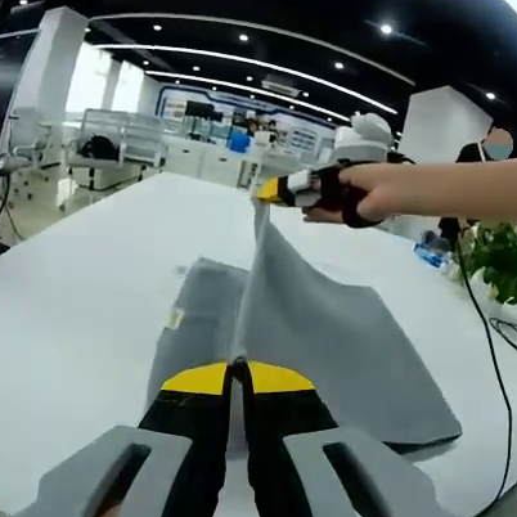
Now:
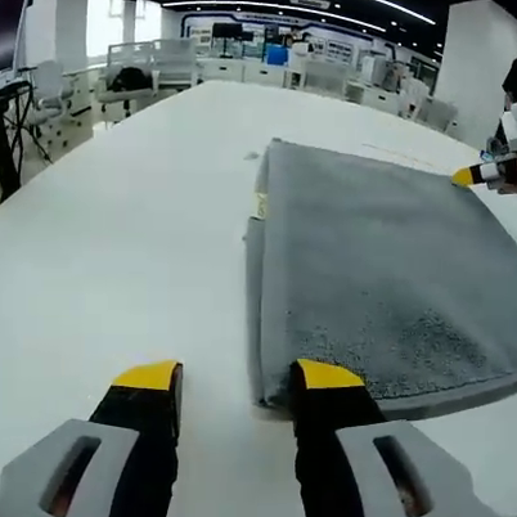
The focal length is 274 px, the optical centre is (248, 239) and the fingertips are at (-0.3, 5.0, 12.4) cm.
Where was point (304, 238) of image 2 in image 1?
[194, 346]
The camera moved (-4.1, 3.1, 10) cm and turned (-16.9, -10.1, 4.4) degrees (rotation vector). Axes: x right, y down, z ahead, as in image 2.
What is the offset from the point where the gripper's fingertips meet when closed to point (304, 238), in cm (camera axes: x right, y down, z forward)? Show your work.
In image 1: (194, 346)
Lens distortion: too large to triangulate
Depth ~ 20.4 cm
Right of the camera = (x - centre x) * depth / focal length = (304 - 248) * 20.4 / 274 = 4.2 cm
Down from the camera = (y - centre y) * depth / focal length = (238 - 239) * 20.4 / 274 = -0.1 cm
Offset = (right, down, depth) - fingertips = (4.2, -0.1, 20.4) - (-0.3, 5.0, 12.4) = (4.5, -5.1, 8.0) cm
Is that point where the fingertips would close? no
